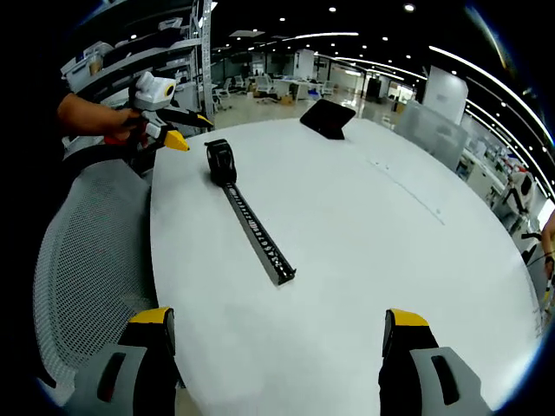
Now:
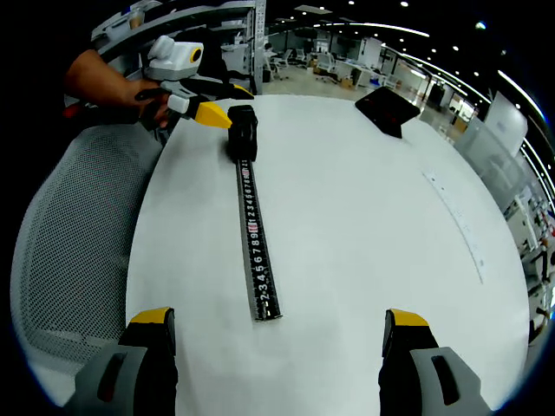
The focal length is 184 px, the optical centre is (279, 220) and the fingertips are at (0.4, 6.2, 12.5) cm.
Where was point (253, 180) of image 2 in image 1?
[240, 196]
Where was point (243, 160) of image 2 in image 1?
[227, 183]
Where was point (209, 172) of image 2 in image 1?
[201, 196]
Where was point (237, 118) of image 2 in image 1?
[214, 150]
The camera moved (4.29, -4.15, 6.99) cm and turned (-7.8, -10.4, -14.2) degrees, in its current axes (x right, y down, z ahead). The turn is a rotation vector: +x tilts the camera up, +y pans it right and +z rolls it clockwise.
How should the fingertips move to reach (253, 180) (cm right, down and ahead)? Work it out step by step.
Match in image 1: (240, 196)
Lens distortion: small
With the camera's turn undone = (240, 196) rotated by (7.8, 10.4, 14.2) degrees = (283, 166)
Disparity in x = 283 - 253 = 30 px
Pixels from centre = 283 - 279 = 4 px
Depth = (focal length * move right - pixels from centre * move ahead) / disparity = (184 * 4.29 - 4 * 6.99) / 30 = (789.36 - 27.96) / 30 = 761.4 / 30 = 25.4 cm
Right of the camera: about -3.7 cm
Down from the camera: about -5.7 cm
From the fingertips = (right, down, depth) - fingertips = (-3.7, -5.7, 25.4) - (0.4, 6.2, 12.5) = (-4.1, -11.9, 12.9) cm
Would closing now pinch that exact spot? no
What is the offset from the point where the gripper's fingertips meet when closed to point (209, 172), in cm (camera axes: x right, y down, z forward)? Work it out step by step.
Match in image 1: (201, 196)
Lens distortion: small
With the camera's turn undone = (201, 196) rotated by (7.8, 10.4, 14.2) degrees = (247, 158)
Disparity in x = 247 - 209 = 38 px
Pixels from centre = 247 - 279 = -32 px
Depth = (focal length * move right - pixels from centre * move ahead) / disparity = (184 * 4.29 - (-32) * 6.99) / 38 = (789.36 - (-223.68)) / 38 = 1013.04 / 38 = 26.7 cm
Right of the camera: about -11.0 cm
Down from the camera: about -7.7 cm
From the fingertips = (right, down, depth) - fingertips = (-11.0, -7.7, 26.7) - (0.4, 6.2, 12.5) = (-11.4, -13.9, 14.2) cm
Would closing now pinch that exact spot? no
